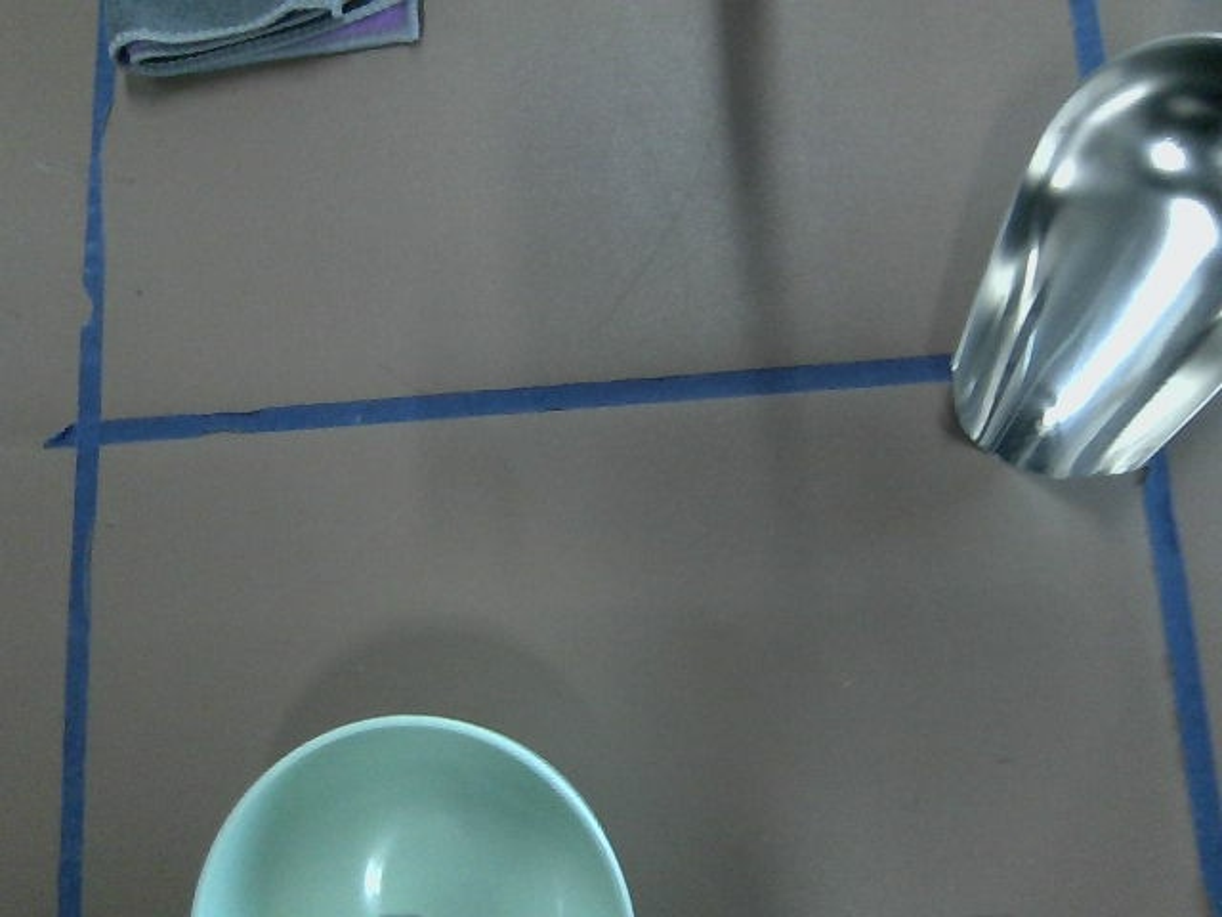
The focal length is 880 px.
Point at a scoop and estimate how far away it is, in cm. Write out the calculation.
Position in the image: (1089, 354)
Opposite edges: (1087, 81), (1087, 474)
Size in the image = 474 - 81 = 393 px
True size ≈ 13.5 cm
Distance = focal length · true size / size in the image = 880 · 13.5 / 393 = 30.2 cm
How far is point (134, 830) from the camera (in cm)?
33.3
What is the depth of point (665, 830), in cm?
31.2
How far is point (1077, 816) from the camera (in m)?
0.297
